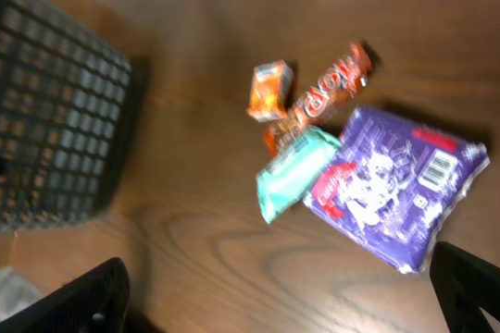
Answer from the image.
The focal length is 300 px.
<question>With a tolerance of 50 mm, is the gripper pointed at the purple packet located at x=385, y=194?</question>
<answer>no</answer>
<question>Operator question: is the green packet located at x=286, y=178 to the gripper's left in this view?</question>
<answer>no</answer>
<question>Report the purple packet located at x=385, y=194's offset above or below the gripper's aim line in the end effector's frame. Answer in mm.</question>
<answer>66 down</answer>
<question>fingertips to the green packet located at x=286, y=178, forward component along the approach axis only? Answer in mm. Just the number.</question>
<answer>239</answer>
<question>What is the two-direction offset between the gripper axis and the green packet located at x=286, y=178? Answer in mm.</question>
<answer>17 right and 88 down</answer>
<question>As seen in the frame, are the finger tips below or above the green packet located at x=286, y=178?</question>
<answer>below</answer>
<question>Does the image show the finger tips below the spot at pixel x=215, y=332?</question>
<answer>no</answer>
